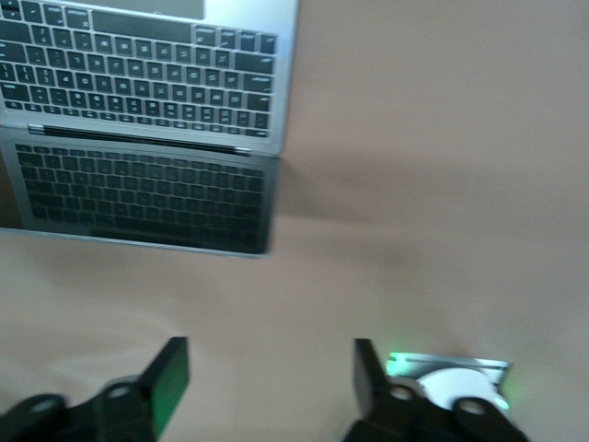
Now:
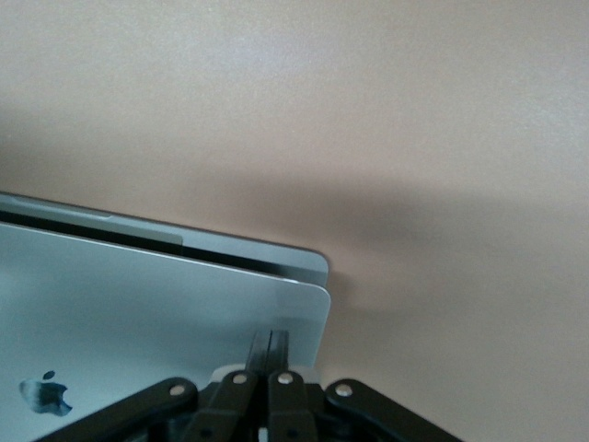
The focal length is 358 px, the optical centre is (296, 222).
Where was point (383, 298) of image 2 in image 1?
out of view
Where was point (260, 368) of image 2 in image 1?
on the gripper
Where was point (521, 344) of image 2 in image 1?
out of view
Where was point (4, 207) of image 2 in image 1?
out of view
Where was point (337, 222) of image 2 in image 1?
out of view
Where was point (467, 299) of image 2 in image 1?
out of view
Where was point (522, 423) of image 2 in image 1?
[442, 60]
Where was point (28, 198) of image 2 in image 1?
out of view
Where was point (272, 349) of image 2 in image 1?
on the gripper
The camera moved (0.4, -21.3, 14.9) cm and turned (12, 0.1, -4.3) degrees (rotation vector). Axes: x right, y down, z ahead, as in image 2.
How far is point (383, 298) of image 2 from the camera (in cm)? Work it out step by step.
In image 1: out of view, so can't triangulate
Depth by eye ≈ 21.7 cm
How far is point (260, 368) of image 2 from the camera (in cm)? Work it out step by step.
In image 1: it moves with the camera, so can't triangulate
Depth by eye ≈ 12.7 cm
